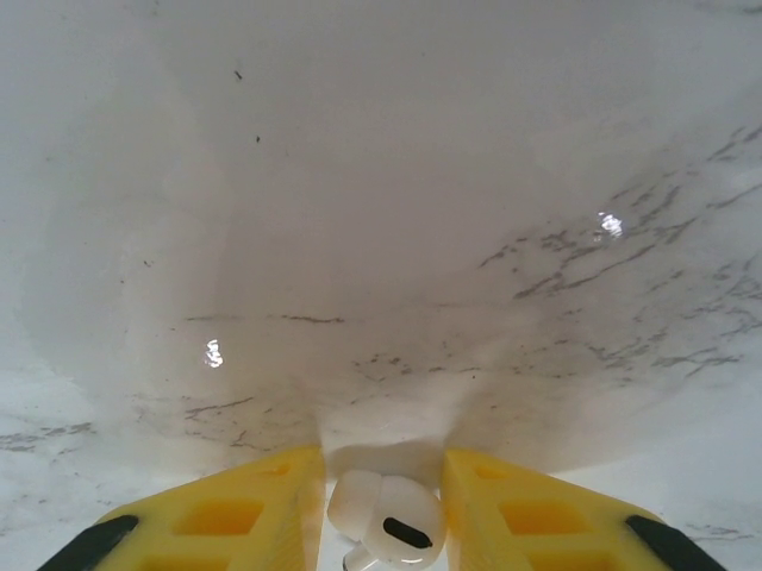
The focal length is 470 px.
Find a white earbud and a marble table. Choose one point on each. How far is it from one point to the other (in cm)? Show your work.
White earbud: pixel (387, 528), depth ≈ 8.3 cm
Marble table: pixel (382, 237), depth ≈ 6.7 cm
Gap across the image ≈ 5.1 cm
Depth gap = 8.3 - 6.7 = 1.6 cm
Straight-line distance = √(gap across the image² + depth gap²) = √(5.1² + 1.6²) = 5.3 cm
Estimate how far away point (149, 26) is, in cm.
5.4
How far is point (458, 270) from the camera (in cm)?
7.0
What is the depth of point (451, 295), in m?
0.072
